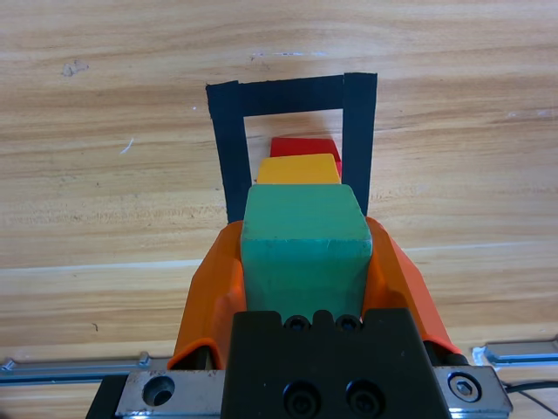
- depth from camera for pixel (59,210)
Answer in cm. Just the number.
= 25.0
- Tell me whether pixel (88,210) is closer to the camera than pixel (131,382).
= nope
- Looking at this photo, what's the depth of pixel (462,196)? Answer in cm. Just the number.
= 24.2
- Depth of pixel (91,18) from the viewer? Answer in cm. Just the number.
= 18.9
